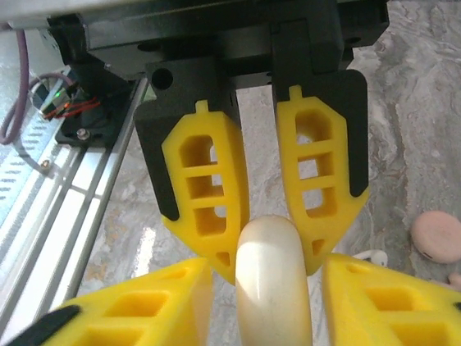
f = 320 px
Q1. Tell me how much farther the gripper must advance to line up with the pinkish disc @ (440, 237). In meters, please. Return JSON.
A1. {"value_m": 0.158}

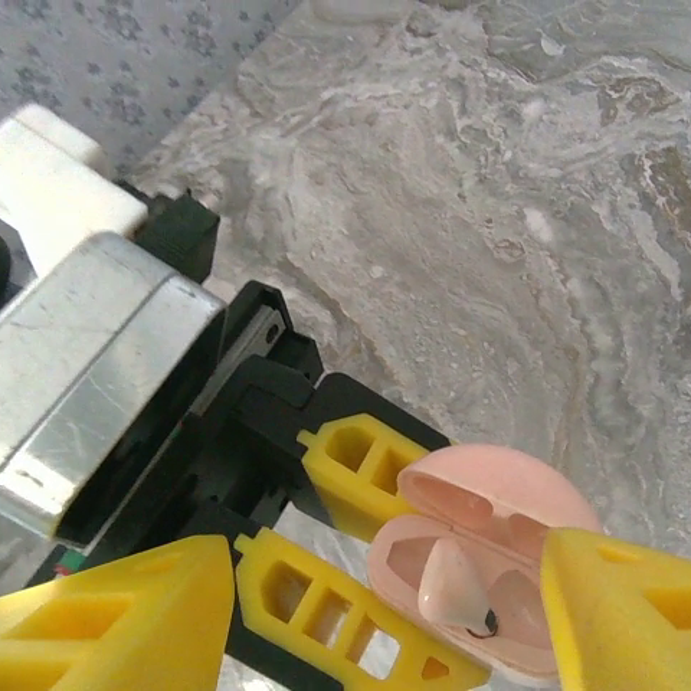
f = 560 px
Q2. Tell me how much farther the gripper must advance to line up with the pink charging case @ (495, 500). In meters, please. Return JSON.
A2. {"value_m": 0.019}

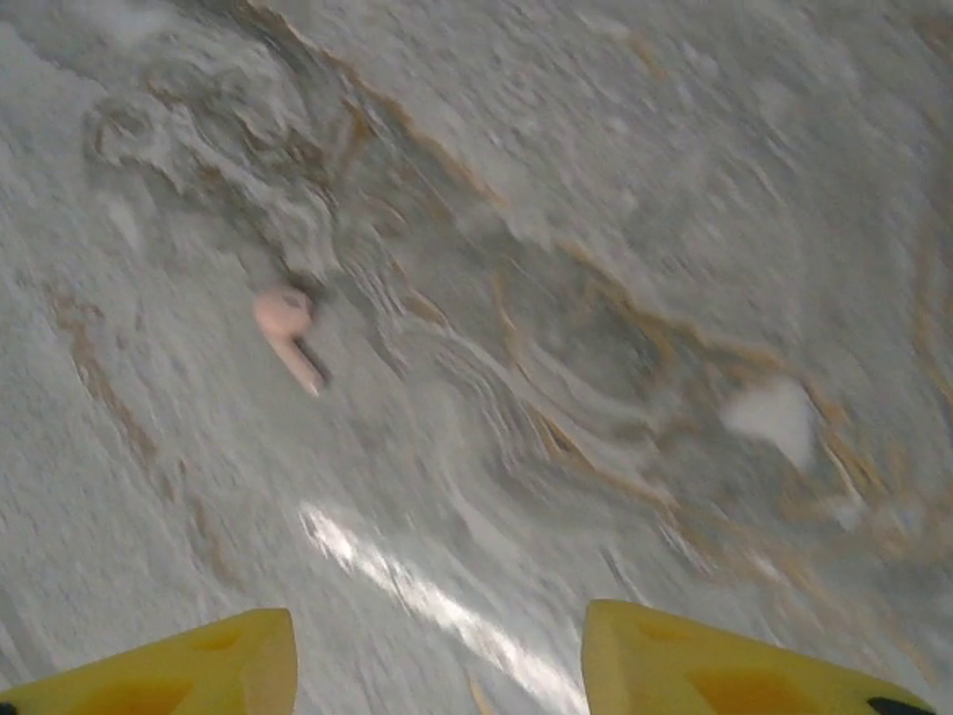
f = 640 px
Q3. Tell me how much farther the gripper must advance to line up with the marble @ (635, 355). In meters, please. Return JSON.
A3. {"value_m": 0.082}

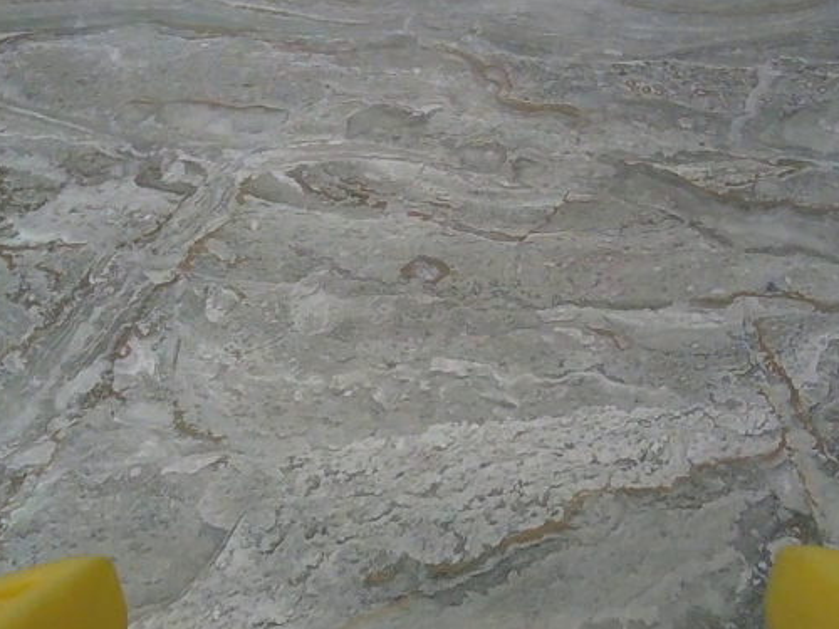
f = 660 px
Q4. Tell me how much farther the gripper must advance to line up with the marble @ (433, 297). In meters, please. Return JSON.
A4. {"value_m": 0.113}

